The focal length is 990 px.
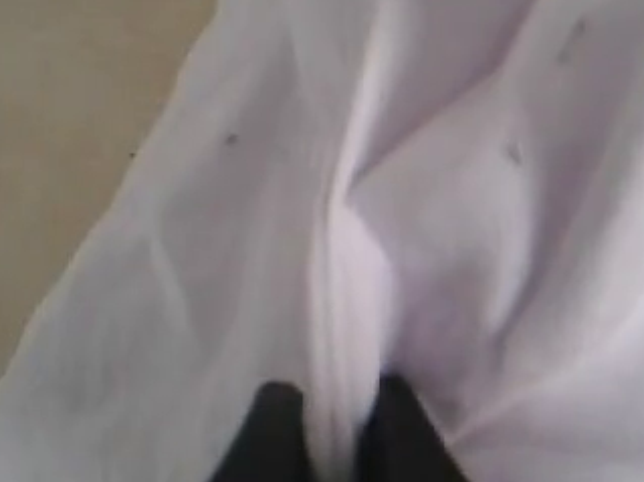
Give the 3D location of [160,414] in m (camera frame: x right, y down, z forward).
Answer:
(-0.050, 0.053, 0.312)

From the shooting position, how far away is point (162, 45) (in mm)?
346

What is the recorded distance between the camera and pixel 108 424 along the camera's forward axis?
1.072 feet

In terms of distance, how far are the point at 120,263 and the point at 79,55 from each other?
0.089m

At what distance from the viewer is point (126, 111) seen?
35.2 centimetres

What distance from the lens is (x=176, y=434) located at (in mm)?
306

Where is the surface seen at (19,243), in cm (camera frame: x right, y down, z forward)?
(-11.3, 0.1, 37.6)

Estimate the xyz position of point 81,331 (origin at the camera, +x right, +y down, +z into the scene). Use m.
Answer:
(-0.081, 0.031, 0.342)

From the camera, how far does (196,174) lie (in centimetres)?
31.8

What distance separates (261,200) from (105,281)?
0.226ft

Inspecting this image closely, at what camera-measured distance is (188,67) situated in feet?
1.096

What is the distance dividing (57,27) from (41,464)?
0.163 m

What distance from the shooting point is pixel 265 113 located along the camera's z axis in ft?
1.006

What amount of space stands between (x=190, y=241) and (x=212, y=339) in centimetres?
3.3

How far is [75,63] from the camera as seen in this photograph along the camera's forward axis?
1.222 ft

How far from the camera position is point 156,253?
0.323 m
